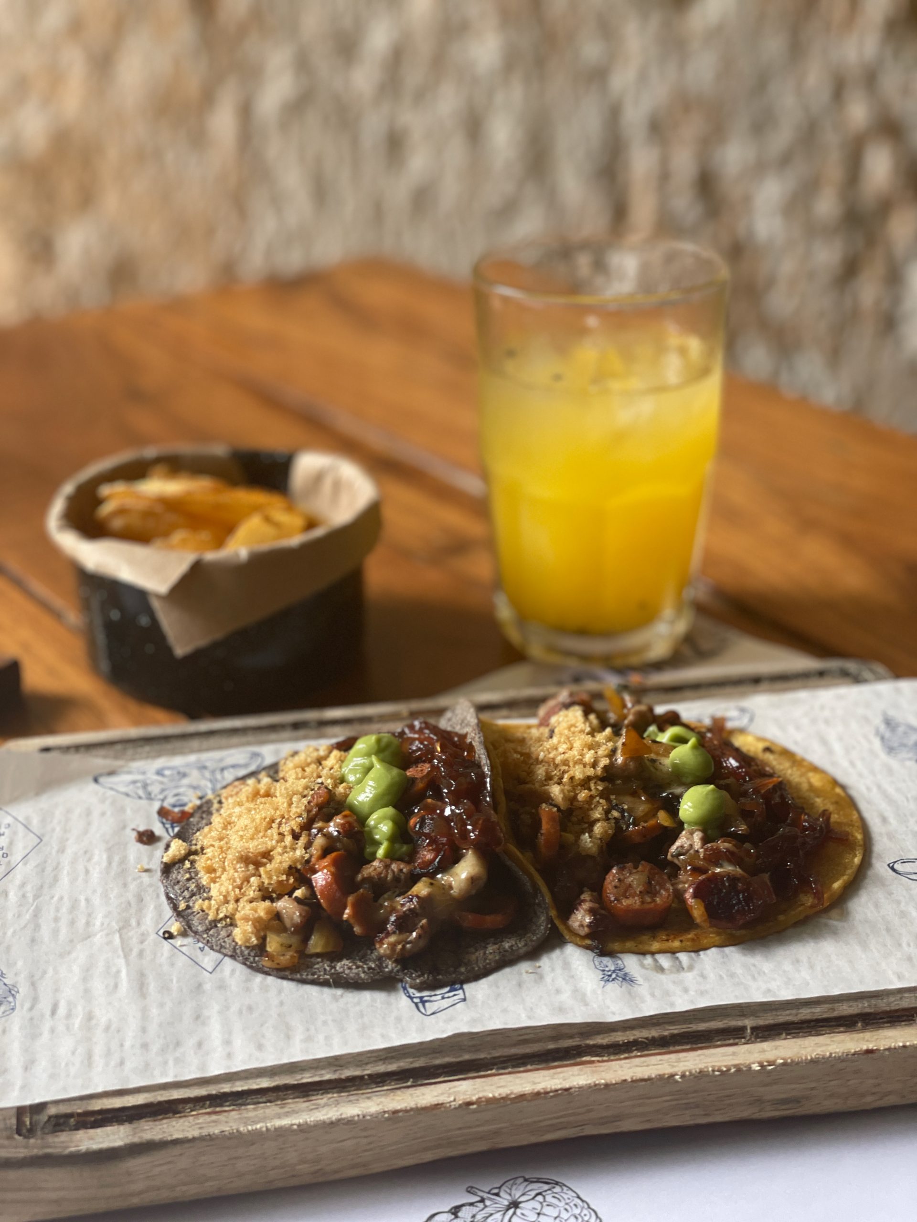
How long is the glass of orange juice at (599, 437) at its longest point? 0.147m
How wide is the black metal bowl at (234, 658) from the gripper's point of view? 0.091m
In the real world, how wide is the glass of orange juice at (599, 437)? 0.081m
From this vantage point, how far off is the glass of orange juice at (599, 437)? 0.657m
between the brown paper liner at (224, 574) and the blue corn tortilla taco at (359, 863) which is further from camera the brown paper liner
